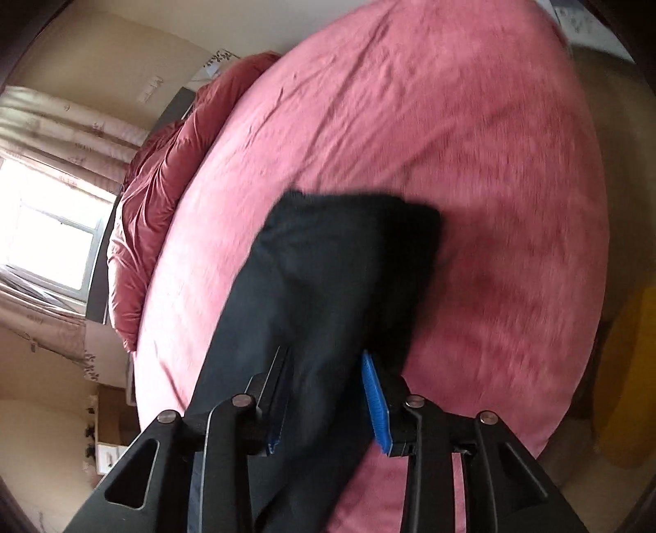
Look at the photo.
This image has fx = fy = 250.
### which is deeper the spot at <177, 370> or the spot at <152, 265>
The spot at <152, 265> is more distant.

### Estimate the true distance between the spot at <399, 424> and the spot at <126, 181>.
They're about 198.7 cm apart.

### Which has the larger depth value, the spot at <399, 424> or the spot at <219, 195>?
Farther: the spot at <219, 195>

